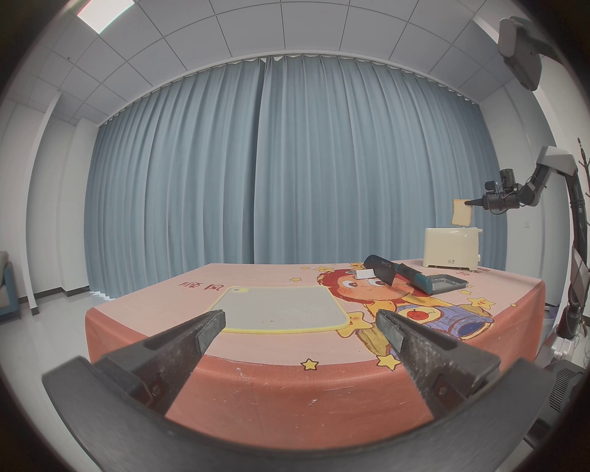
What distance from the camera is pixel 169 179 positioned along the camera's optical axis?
4.019 ft

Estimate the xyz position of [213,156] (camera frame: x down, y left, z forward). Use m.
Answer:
(-0.672, 0.704, 1.214)

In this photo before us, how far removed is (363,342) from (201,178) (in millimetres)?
1501

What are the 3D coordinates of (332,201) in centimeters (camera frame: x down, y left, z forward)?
(-25.0, -28.9, 119.0)

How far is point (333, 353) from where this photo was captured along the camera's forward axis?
168mm

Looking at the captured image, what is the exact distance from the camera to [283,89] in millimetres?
1164

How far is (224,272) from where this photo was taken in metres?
0.562

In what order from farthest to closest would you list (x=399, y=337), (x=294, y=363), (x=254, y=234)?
(x=254, y=234)
(x=294, y=363)
(x=399, y=337)

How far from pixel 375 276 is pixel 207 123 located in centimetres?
174.9

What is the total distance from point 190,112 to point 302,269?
188.8 cm

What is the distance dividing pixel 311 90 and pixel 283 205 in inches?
45.83

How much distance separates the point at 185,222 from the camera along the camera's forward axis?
1.239 metres

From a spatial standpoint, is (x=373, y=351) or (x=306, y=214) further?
(x=306, y=214)

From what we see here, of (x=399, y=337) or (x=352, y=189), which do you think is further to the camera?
(x=352, y=189)

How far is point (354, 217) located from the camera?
1191 mm

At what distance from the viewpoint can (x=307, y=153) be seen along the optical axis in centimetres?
117.8

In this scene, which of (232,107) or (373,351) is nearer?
(373,351)

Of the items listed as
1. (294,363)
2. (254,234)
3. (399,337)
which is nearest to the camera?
(399,337)

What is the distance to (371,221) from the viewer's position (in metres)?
1.202

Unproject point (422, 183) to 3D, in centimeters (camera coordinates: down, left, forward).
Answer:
(-45.8, -115.4, 117.7)

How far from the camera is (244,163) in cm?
118.4

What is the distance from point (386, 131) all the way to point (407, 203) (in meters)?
0.676

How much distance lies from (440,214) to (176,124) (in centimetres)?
276.7
